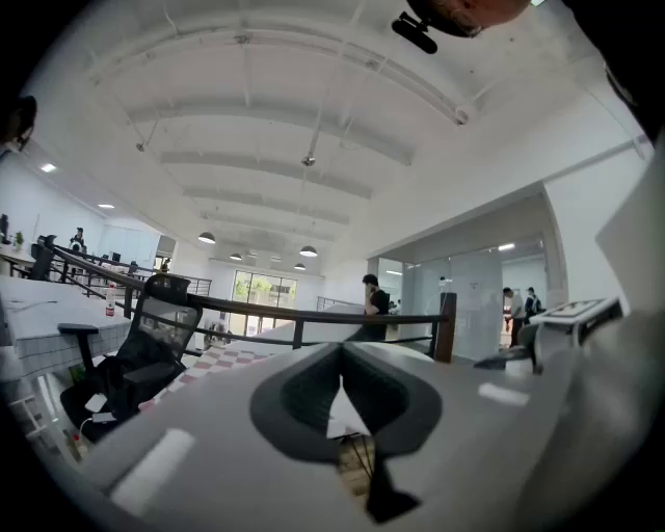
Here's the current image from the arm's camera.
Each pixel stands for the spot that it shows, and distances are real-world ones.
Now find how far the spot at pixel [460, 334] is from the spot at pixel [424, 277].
1.84m
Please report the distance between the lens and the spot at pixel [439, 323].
1.51m
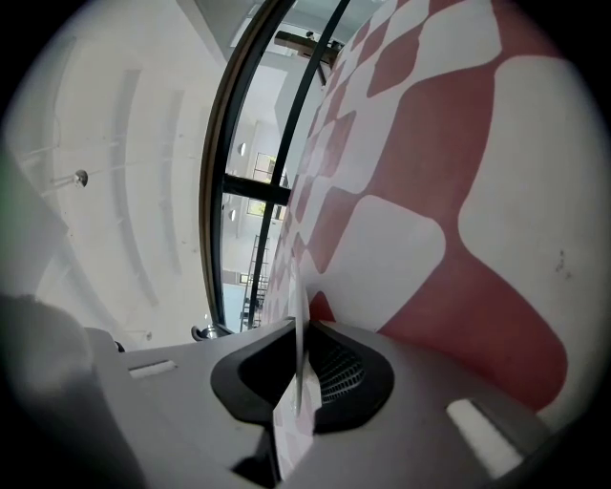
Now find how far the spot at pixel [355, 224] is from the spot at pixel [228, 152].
0.46m
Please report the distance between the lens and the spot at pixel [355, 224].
0.10m
